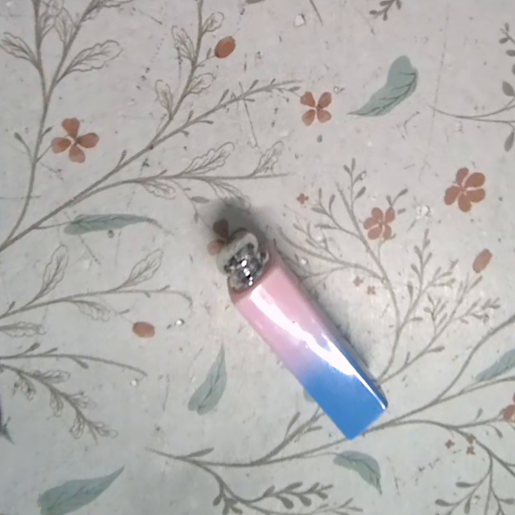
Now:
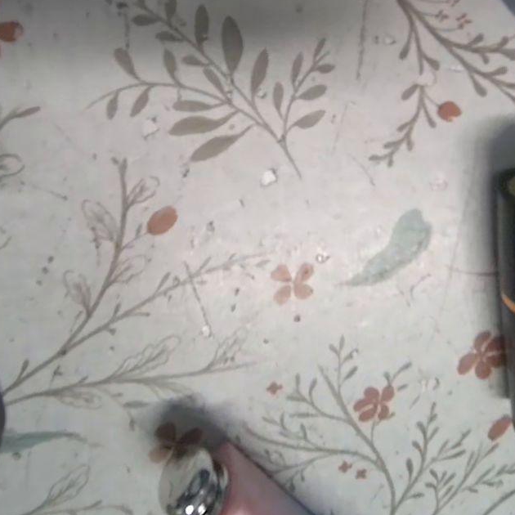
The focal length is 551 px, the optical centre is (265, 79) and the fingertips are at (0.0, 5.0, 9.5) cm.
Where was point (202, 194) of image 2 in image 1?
[253, 29]
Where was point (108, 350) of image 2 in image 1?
[182, 149]
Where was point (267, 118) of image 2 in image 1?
out of view
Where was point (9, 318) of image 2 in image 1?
[116, 114]
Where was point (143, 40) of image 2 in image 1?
out of view
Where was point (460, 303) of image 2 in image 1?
[443, 140]
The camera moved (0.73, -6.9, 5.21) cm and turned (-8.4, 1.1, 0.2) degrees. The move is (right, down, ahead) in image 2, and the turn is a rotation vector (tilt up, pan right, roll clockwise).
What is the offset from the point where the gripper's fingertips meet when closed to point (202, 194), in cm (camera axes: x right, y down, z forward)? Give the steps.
In image 1: (253, 29)
Lens distortion: small
Without the rotation = (253, 29) rotated by (8.4, -1.1, -0.2) degrees = (242, -54)
Shift in y = -54 − 194 = -248 px
Pixels from centre = -54 − 79 = -133 px
Depth = (focal length × move down − pixels from centre × move ahead) ÷ shift = (551 × (-6.9) − (-133) × 5.21) ÷ (-248) = (-3801.9 − (-692.93)) ÷ (-248) = -3108.97 ÷ (-248) = 12.5 cm
Right of the camera = (x − centre x) × depth ÷ focal length = (202 − 265) × 12.5 ÷ 551 = -1.4 cm
Down from the camera = (y − centre y) × depth ÷ focal length = (194 − 79) × 12.5 ÷ 551 = 2.6 cm
From the fingertips = (right, down, depth) − fingertips = (-1.4, 2.6, 12.5) − (0.0, 5.0, 9.5) = (-1.4, -2.4, 3.0) cm
Would closing now pinch that exact spot? no
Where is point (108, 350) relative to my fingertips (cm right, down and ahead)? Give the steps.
In image 1: (182, 149)
Lens distortion: small
Without the rotation = (182, 149) rotated by (8.4, -1.1, -0.2) degrees = (172, 68)
Shift in y = 68 − 350 = -282 px
Pixels from centre = 68 − 79 = -11 px
Depth = (focal length × move down − pixels from centre × move ahead) ÷ shift = (551 × (-6.9) − (-11) × 5.21) ÷ (-282) = (-3801.9 − (-57.31)) ÷ (-282) = -3744.59 ÷ (-282) = 13.3 cm
Right of the camera ≈ -3.8 cm
Down from the camera ≈ 6.1 cm
From the fingertips = (right, down, depth) − fingertips = (-3.8, 6.1, 13.3) − (0.0, 5.0, 9.5) = (-3.8, 1.1, 3.8) cm
Would closing now pinch that exact spot? no
